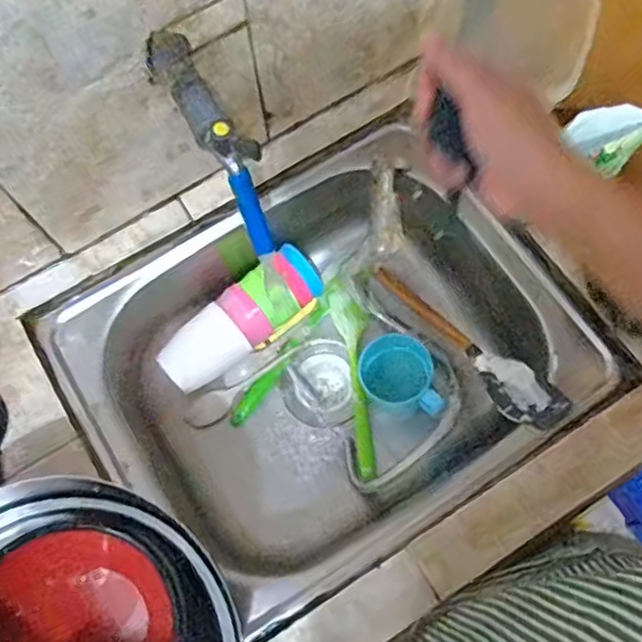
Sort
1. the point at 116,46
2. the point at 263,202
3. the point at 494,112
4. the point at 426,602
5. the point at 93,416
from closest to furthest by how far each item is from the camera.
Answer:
the point at 494,112, the point at 116,46, the point at 426,602, the point at 93,416, the point at 263,202

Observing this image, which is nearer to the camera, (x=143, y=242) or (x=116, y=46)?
(x=116, y=46)

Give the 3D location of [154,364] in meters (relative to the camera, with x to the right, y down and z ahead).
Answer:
(-0.194, 0.050, 0.736)

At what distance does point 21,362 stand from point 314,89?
416 mm

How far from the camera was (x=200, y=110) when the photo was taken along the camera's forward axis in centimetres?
49.3

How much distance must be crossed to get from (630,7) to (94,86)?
486mm

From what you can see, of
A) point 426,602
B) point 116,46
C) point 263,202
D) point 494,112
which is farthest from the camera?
point 263,202

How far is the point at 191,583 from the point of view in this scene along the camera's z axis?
1.601 ft

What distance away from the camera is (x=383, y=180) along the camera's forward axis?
68.1cm

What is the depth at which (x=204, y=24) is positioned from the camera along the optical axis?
52.0 centimetres

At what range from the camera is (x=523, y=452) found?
61.5cm

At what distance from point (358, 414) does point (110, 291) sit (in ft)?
1.034

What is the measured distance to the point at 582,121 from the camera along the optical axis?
595mm

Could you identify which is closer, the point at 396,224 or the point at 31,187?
the point at 31,187

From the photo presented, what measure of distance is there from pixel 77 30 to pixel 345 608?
1.673 feet

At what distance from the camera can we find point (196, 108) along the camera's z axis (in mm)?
496

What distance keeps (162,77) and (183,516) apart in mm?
446

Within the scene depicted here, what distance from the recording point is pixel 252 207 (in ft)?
1.691

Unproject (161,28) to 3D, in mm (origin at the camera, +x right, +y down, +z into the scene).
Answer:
(-125, -228, 498)

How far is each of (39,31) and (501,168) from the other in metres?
0.329

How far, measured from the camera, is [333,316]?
0.791 meters

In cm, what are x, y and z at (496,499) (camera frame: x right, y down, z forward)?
(15.9, 16.2, 57.3)

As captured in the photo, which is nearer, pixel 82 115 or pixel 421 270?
pixel 82 115
